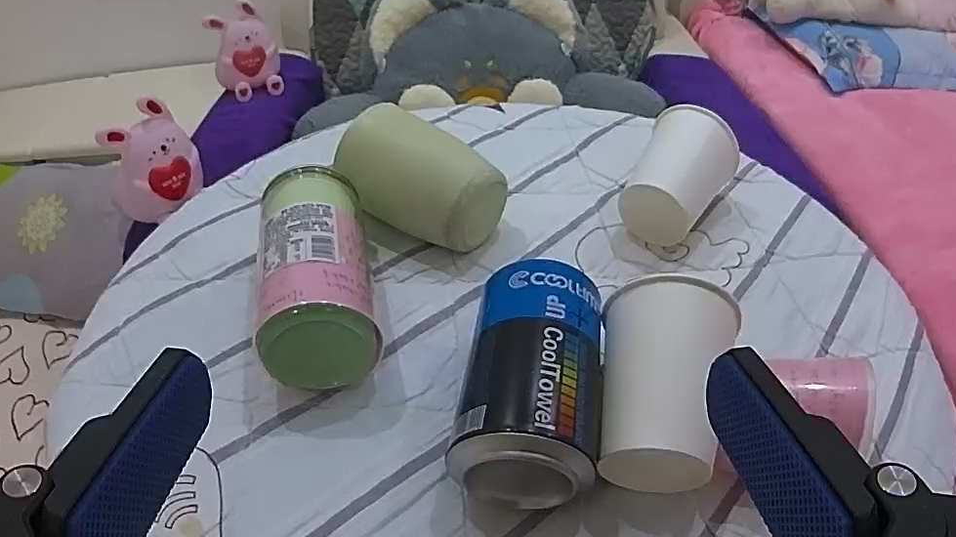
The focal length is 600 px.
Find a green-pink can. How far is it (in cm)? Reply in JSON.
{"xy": [317, 290], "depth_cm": 28.4}
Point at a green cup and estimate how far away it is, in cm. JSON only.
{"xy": [420, 178], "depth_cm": 38.5}
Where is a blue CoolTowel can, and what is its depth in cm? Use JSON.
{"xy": [532, 383], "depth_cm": 23.9}
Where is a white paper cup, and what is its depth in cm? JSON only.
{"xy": [664, 383], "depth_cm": 23.8}
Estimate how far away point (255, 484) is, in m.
0.254
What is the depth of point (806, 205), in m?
0.422
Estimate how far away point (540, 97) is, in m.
0.971
